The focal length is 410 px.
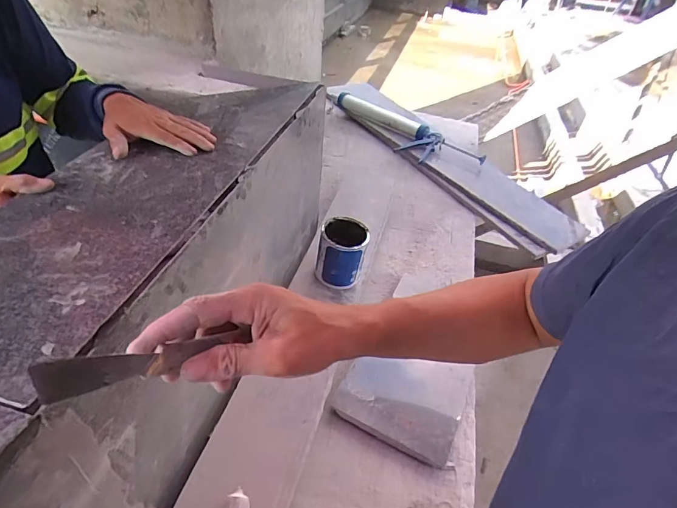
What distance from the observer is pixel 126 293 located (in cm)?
39.6

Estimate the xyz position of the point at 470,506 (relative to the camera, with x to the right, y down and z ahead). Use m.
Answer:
(0.218, 0.416, 0.676)

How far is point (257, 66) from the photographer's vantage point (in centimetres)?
128.1

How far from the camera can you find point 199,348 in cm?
29.6

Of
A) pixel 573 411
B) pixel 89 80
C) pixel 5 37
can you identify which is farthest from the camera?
pixel 89 80

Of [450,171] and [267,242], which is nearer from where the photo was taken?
[267,242]

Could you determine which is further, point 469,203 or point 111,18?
point 469,203

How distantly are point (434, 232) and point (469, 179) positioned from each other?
1.252 ft

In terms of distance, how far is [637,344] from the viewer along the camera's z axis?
0.22 metres

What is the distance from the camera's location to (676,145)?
1.68 metres

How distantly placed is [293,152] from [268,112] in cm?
9.2

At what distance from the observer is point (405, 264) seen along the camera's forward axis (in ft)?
3.62

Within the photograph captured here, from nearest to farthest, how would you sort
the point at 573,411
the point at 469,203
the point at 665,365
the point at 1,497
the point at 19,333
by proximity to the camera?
the point at 665,365 → the point at 573,411 → the point at 1,497 → the point at 19,333 → the point at 469,203

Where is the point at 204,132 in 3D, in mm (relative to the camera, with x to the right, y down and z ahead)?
(-207, -188, 637)

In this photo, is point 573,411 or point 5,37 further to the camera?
point 5,37

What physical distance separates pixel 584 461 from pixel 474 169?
4.570 ft

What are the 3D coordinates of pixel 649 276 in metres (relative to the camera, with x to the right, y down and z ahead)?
(0.180, 0.013, 0.235)

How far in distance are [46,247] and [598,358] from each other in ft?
1.67

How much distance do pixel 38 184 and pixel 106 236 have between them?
136mm

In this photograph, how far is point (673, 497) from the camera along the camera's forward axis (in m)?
0.18

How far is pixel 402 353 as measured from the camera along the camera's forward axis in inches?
15.17

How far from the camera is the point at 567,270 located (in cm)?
33.5

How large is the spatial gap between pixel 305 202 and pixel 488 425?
49.96 inches
